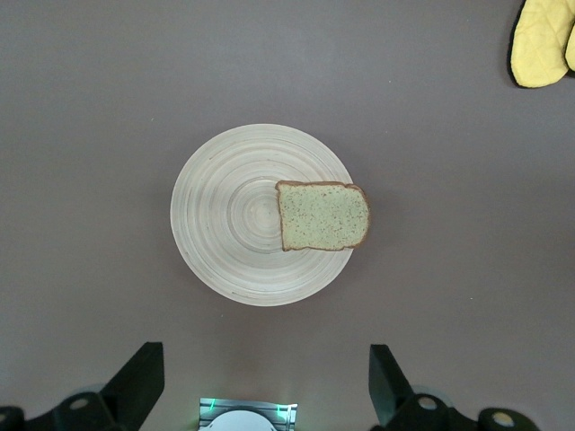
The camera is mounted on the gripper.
closest to lens, pixel column 469, row 268 or pixel column 379, row 393	Pixel column 379, row 393
pixel column 515, row 116 depth value	54.4 centimeters
range to pixel column 80, row 337	64.9 centimeters
estimated depth of pixel column 213, row 229	57.7 centimeters
sensor-to-pixel column 361, row 142 distance	55.6 centimeters
